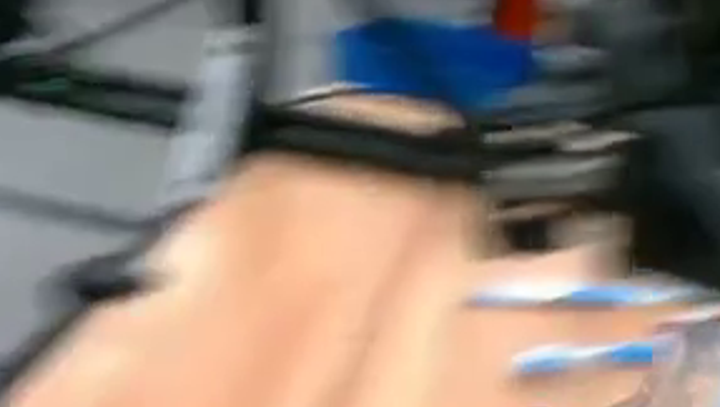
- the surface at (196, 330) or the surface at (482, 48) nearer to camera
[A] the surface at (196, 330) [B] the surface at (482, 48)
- [A] the surface at (196, 330)
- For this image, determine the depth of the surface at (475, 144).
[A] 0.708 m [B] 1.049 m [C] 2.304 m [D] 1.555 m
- [A] 0.708 m
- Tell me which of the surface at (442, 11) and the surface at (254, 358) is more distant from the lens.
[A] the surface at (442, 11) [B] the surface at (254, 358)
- [A] the surface at (442, 11)
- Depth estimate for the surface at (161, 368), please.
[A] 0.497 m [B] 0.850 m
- [A] 0.497 m
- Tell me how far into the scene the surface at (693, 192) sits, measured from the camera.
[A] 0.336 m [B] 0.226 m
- [B] 0.226 m
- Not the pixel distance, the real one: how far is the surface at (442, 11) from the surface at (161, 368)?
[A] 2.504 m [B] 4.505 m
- [A] 2.504 m
